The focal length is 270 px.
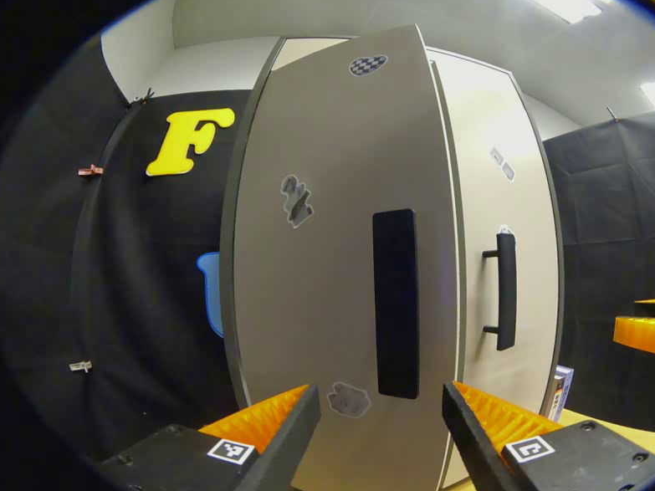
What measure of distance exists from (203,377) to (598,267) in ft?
4.849

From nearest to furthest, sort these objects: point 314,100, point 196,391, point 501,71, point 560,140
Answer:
1. point 314,100
2. point 501,71
3. point 196,391
4. point 560,140

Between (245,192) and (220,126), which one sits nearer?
(245,192)

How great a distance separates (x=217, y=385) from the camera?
2.332ft

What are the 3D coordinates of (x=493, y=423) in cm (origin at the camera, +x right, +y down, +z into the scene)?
(6.5, 8.5, 7.1)

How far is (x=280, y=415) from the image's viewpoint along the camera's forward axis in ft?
0.342

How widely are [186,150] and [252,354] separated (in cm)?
83.4

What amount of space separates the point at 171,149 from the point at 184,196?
0.221 m

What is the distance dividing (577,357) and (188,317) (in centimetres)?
138.1

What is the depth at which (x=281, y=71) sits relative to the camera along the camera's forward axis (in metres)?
0.359

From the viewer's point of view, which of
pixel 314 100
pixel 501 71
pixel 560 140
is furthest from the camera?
pixel 560 140

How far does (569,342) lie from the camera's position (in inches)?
25.04

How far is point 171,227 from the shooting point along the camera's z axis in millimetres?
749

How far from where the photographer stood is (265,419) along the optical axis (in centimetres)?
9.8

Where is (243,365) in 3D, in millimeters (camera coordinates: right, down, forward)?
(-117, 172, 307)

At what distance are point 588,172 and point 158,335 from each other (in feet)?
5.832

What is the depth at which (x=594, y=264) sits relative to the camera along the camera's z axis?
62.8 cm

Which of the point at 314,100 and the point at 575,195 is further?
the point at 575,195

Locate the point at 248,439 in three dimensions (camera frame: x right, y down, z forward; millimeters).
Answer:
(-38, 88, 79)

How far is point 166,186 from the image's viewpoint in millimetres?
756

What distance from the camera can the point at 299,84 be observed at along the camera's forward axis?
0.324 m

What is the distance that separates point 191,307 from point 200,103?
0.863 meters
